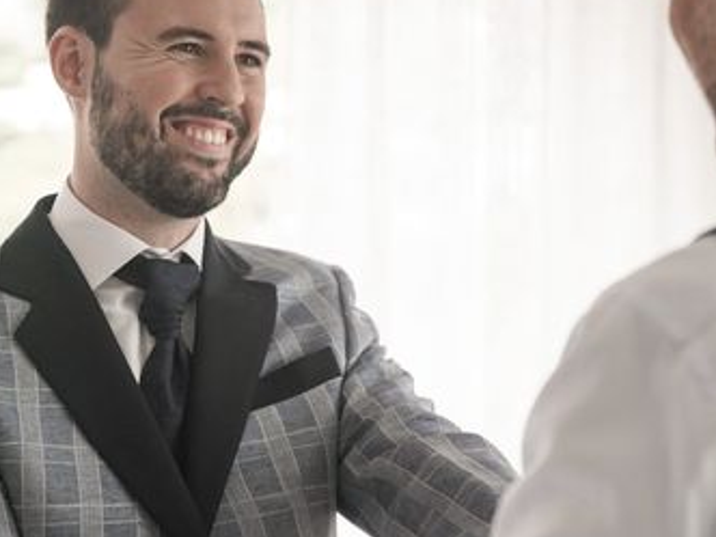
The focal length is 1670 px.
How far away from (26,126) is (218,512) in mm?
1930

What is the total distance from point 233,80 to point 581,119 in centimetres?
157

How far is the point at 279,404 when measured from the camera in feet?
6.10

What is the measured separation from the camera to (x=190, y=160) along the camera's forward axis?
1956mm

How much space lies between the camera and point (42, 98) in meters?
3.55

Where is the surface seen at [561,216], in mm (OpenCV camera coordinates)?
(421, -107, 3447)

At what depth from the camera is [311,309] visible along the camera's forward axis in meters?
1.96

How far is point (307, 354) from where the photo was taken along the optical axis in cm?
191

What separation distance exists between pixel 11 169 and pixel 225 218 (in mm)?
460

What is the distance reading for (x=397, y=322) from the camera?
3362 millimetres

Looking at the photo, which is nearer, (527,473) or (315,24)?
(527,473)

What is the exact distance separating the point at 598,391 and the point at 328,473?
1043 millimetres

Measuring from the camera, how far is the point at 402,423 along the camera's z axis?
184cm

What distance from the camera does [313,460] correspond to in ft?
6.06

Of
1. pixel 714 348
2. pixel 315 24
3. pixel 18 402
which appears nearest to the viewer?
pixel 714 348

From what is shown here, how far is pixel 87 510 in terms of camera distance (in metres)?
1.72

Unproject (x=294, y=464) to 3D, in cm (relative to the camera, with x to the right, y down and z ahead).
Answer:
(-7, 22, 184)

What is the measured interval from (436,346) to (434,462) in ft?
5.23

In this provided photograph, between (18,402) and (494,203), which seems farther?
(494,203)

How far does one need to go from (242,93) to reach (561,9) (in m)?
1.57

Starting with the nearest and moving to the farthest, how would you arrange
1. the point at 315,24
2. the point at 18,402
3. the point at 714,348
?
the point at 714,348, the point at 18,402, the point at 315,24

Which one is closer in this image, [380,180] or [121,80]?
[121,80]

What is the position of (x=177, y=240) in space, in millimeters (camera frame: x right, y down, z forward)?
(-212, -33, 1976)
